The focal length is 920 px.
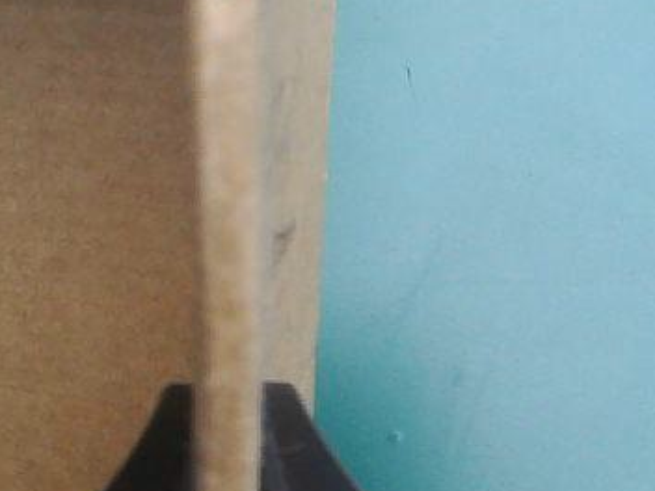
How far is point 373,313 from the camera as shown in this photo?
41.8 cm

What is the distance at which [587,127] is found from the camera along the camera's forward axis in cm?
42.4

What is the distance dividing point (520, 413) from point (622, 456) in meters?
0.041

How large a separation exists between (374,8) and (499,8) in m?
0.059

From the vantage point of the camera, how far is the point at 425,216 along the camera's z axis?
427mm

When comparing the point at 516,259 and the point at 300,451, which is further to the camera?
the point at 516,259

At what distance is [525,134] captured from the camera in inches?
16.87

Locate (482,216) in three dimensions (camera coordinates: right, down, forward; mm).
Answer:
(69, -13, 422)

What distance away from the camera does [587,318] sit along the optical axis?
0.404m

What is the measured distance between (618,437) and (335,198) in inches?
6.12

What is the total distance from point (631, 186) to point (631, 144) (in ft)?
0.064

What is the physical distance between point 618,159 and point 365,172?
0.358ft

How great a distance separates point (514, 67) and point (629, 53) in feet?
0.160

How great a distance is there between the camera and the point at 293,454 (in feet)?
0.326

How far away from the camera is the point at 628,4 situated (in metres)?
0.434

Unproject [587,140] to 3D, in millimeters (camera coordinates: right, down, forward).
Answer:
(113, -47, 423)

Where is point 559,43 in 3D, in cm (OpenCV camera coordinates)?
(10.5, -9.3, 43.5)

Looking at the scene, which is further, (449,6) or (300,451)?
(449,6)

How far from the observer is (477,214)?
0.423 m

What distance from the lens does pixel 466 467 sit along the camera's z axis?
395 millimetres

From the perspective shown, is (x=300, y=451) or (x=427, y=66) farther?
(x=427, y=66)
